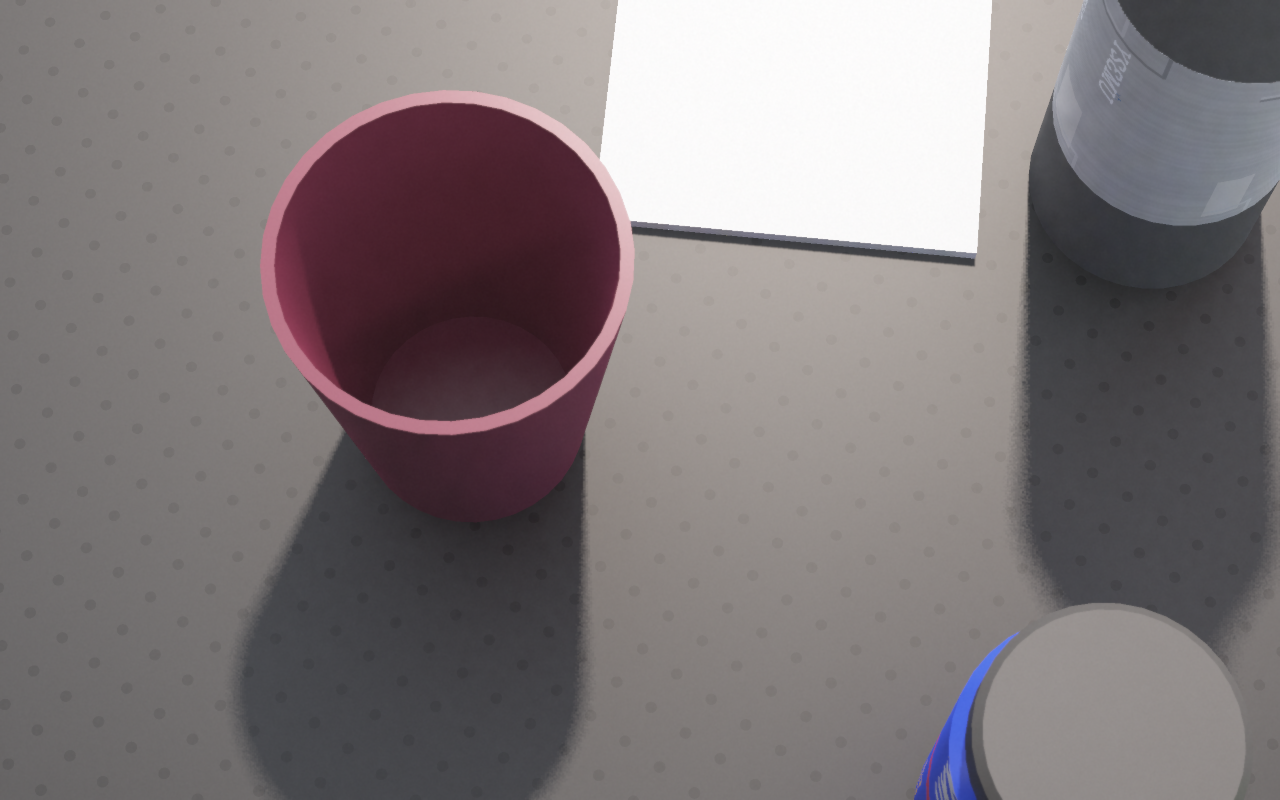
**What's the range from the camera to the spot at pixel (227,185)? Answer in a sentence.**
The spot at pixel (227,185) has a depth from the camera of 26.4 inches.

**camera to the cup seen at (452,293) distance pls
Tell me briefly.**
The cup seen at (452,293) sits 25.3 inches from the camera.

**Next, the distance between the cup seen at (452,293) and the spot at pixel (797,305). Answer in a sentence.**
A straight line from the cup seen at (452,293) to the spot at pixel (797,305) would be 3.5 inches long.

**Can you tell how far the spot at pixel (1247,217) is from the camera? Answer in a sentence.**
The estimated depth of the spot at pixel (1247,217) from the camera is 25.0 inches.

